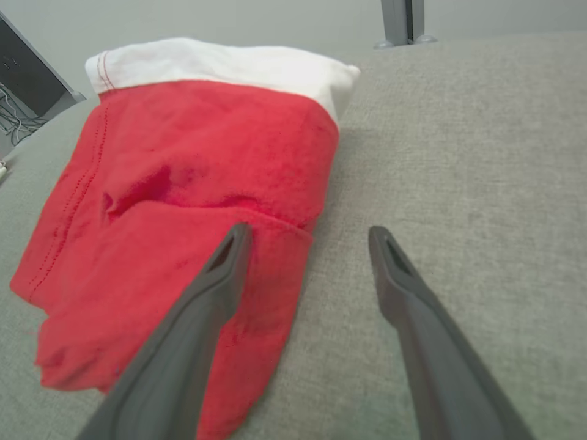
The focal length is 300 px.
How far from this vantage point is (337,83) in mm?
122

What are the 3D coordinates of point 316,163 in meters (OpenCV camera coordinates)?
(0.009, -0.022, 0.113)

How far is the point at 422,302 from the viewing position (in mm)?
74

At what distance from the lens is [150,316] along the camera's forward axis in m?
0.101

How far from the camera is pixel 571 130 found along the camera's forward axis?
0.412 feet

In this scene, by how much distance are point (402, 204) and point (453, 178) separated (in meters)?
0.026

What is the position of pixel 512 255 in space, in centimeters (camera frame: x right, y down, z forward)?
(7.9, 1.3, 10.2)

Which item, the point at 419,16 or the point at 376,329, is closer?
the point at 376,329

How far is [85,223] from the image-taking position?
0.155 metres

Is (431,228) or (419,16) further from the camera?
(419,16)

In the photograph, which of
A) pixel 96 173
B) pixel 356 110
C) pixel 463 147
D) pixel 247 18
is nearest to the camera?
pixel 463 147

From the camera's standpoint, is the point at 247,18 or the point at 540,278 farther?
the point at 247,18

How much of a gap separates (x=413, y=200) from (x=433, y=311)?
0.069 metres

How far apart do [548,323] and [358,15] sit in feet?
1.738

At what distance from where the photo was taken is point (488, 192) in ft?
0.393

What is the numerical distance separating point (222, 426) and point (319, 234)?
80mm

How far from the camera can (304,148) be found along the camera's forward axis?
0.110 m

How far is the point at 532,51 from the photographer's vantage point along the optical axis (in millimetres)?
179

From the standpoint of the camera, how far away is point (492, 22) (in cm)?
40.2

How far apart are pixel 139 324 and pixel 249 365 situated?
0.127 feet

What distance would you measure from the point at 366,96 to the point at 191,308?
17.8cm

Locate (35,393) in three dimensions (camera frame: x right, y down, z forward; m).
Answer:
(-0.123, 0.083, 0.143)

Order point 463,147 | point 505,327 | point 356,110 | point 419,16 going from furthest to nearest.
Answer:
1. point 419,16
2. point 356,110
3. point 463,147
4. point 505,327
